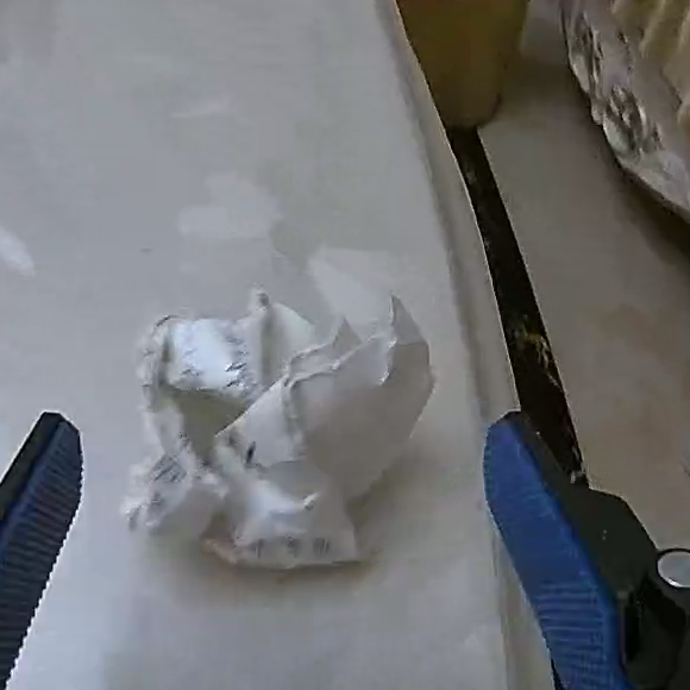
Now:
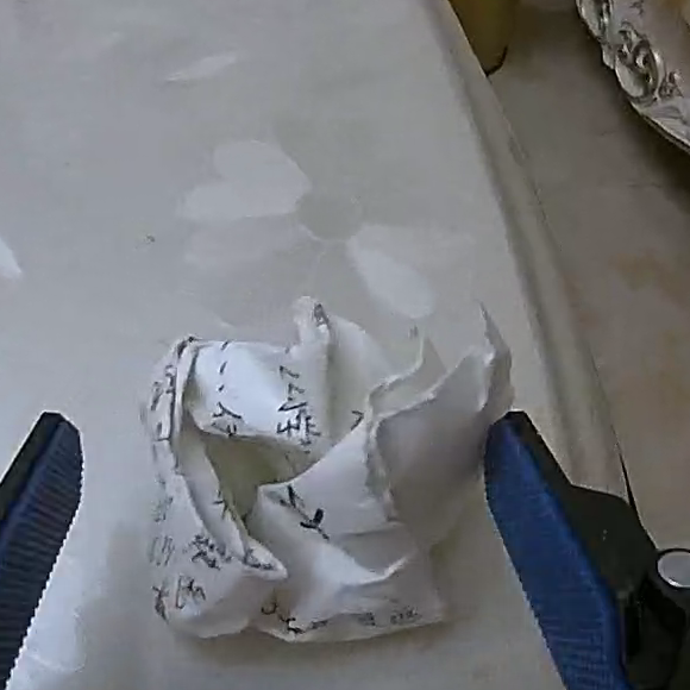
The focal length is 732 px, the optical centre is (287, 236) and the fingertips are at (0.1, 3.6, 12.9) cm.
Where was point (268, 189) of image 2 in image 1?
[253, 214]
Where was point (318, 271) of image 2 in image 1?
[284, 282]
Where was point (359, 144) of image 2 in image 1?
[333, 179]
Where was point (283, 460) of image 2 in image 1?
[230, 410]
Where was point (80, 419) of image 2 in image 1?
[80, 414]
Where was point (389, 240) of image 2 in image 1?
[350, 262]
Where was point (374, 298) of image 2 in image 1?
[328, 306]
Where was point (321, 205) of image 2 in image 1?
[292, 229]
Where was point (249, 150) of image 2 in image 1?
[238, 179]
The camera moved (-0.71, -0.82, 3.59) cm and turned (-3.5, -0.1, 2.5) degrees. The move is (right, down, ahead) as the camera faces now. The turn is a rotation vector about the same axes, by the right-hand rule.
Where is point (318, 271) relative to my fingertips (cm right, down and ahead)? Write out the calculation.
Match in image 1: (284, 282)
Lens distortion: small
Without the rotation = (284, 282) rotated by (3.5, 0.1, -2.5) degrees = (286, 237)
Disparity in y = 237 − 271 = -34 px
Pixels from centre = 237 − 236 = 1 px
Depth = (focal length × move down − pixels from centre × move ahead) ÷ disparity = (732 × (-0.82) − 1 × 3.59) ÷ (-34) = (-600.24 − 3.59) ÷ (-34) = -603.83 ÷ (-34) = 17.8 cm
Right of the camera = (x − centre x) × depth ÷ focal length = (318 − 287) × 17.8 ÷ 732 = 0.8 cm
Down from the camera = (y − centre y) × depth ÷ focal length = (271 − 236) × 17.8 ÷ 732 = 0.9 cm
From the fingertips = (right, down, depth) − fingertips = (0.8, 0.9, 17.8) − (0.1, 3.6, 12.9) = (0.7, -2.7, 4.9) cm
Between the fingers? no
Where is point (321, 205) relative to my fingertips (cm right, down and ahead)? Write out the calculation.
Match in image 1: (292, 229)
Lens distortion: small
Without the rotation = (292, 229) rotated by (3.5, 0.1, -2.5) degrees = (292, 184)
Disparity in x = 292 − 321 = -29 px
Pixels from centre = 292 − 287 = 5 px
Depth = (focal length × move right − pixels from centre × move ahead) ÷ disparity = (732 × (-0.71) − 5 × 3.59) ÷ (-29) = (-519.72 − 17.95) ÷ (-29) = -537.67 ÷ (-29) = 18.5 cm
Right of the camera = (x − centre x) × depth ÷ focal length = (321 − 287) × 18.5 ÷ 732 = 0.9 cm
Down from the camera = (y − centre y) × depth ÷ focal length = (205 − 236) × 18.5 ÷ 732 = -0.8 cm
From the fingertips = (right, down, depth) − fingertips = (0.9, -0.8, 18.5) − (0.1, 3.6, 12.9) = (0.8, -4.4, 5.6) cm
Between the fingers? no
